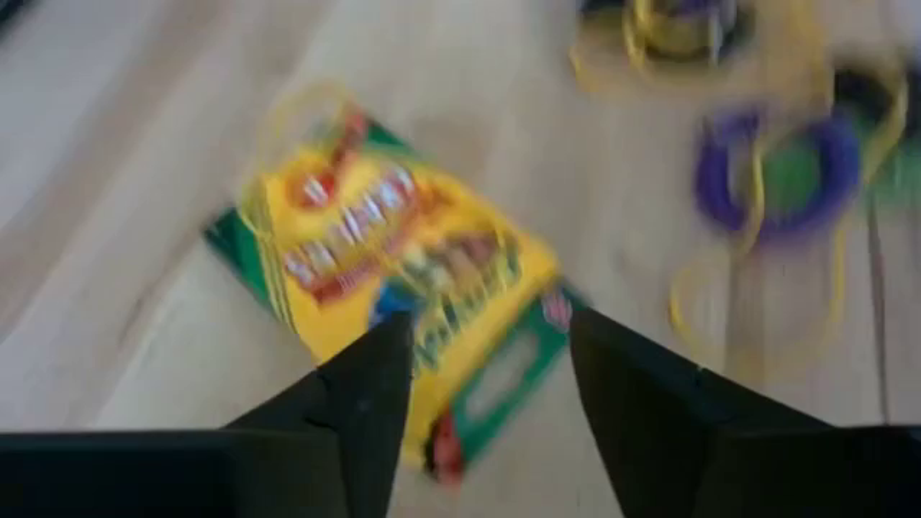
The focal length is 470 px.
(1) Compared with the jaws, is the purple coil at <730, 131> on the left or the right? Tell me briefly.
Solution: Pretty sure it's right.
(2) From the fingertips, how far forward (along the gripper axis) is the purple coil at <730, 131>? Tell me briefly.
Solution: 3 inches ahead.
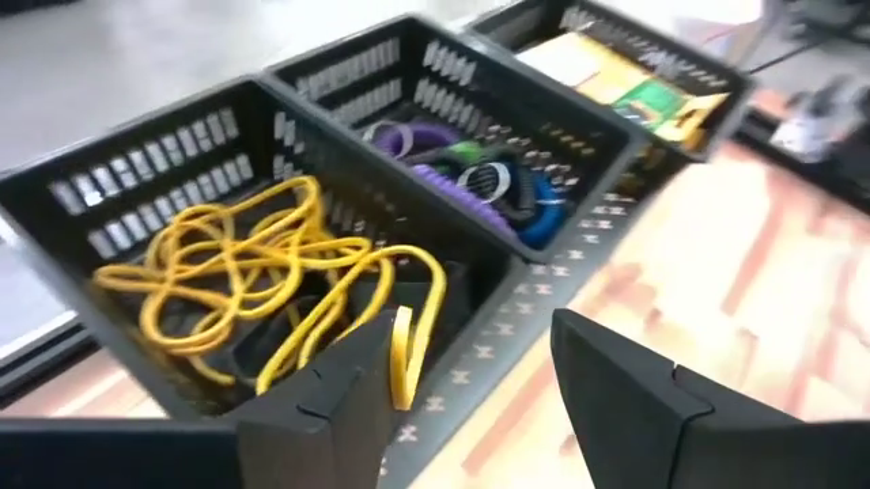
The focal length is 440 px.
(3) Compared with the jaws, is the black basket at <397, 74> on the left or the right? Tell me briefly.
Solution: Pretty sure it's left.
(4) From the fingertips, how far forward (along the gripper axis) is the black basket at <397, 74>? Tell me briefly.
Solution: 8 inches ahead.
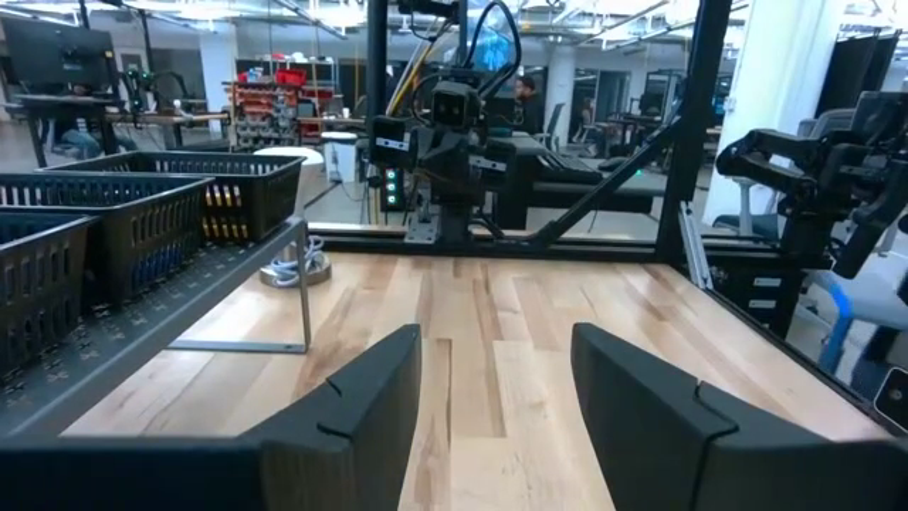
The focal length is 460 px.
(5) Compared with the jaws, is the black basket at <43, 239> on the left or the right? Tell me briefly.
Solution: Pretty sure it's left.
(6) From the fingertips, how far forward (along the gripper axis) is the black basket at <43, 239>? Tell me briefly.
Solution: 3 inches ahead.
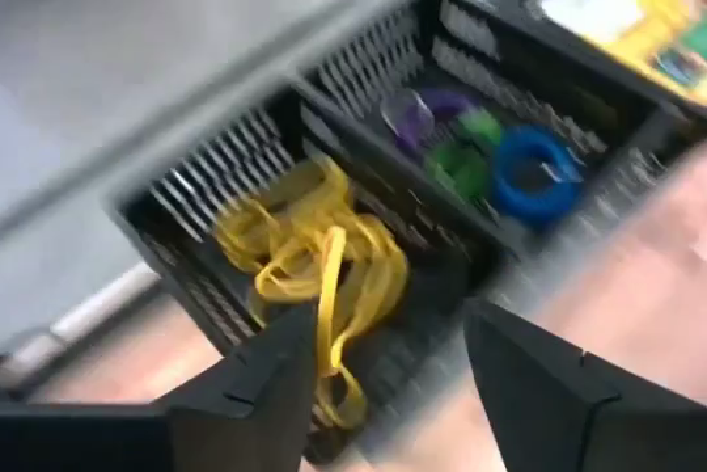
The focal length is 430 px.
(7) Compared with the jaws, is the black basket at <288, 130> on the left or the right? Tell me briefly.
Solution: Pretty sure it's left.
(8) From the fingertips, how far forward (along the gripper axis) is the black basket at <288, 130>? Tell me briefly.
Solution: 6 inches ahead.
